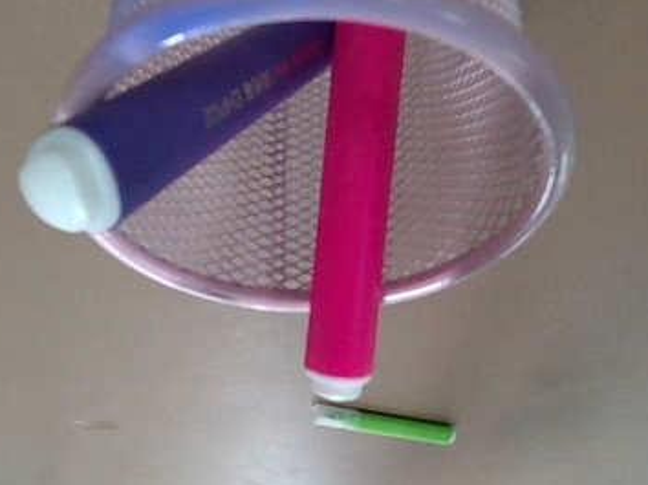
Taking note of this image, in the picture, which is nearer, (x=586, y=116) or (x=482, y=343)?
(x=586, y=116)

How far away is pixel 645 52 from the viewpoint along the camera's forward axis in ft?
0.753

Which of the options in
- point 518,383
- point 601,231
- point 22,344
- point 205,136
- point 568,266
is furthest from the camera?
point 518,383

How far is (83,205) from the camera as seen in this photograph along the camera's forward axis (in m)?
0.098

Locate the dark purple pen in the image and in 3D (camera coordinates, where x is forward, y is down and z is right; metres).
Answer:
(196,114), at (0.115, -0.020, -0.020)

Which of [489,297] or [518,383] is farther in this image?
[518,383]

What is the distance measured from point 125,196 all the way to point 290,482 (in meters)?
0.682

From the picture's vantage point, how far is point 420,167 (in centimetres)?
15.7

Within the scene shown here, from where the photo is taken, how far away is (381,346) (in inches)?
16.75

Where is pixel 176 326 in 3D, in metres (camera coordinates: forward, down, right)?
(0.397, 0.048, -0.083)

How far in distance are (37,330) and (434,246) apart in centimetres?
31.0

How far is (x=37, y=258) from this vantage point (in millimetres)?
331

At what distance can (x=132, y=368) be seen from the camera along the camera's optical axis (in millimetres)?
450

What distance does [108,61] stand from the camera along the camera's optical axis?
0.099 meters

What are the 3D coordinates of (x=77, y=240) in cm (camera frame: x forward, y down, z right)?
(31.7, 0.0, -11.0)

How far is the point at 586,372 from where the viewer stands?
1.554 ft

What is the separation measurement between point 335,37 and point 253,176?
0.036 m

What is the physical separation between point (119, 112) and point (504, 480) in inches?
28.87
